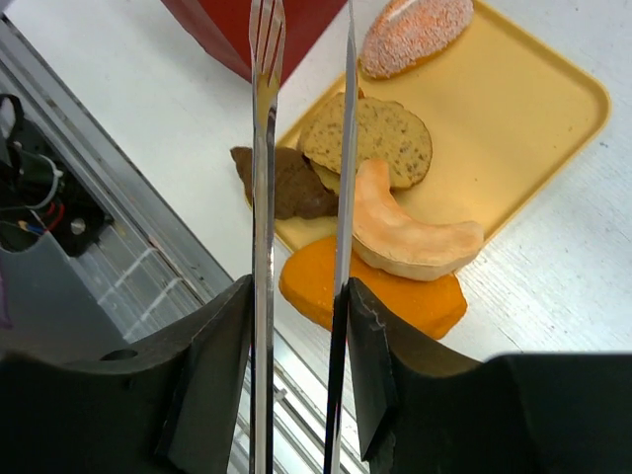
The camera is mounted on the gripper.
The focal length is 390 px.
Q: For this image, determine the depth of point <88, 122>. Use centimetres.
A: From the viewpoint of this photo, point <88, 122> is 49.9 centimetres away.
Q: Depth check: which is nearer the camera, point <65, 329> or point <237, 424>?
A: Measured from the camera, the closer of point <65, 329> and point <237, 424> is point <237, 424>.
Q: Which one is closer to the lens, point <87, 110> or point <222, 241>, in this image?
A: Between point <87, 110> and point <222, 241>, the one closer to the camera is point <222, 241>.
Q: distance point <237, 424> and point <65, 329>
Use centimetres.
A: Straight-line distance, point <237, 424> to point <65, 329>: 24.0 centimetres.
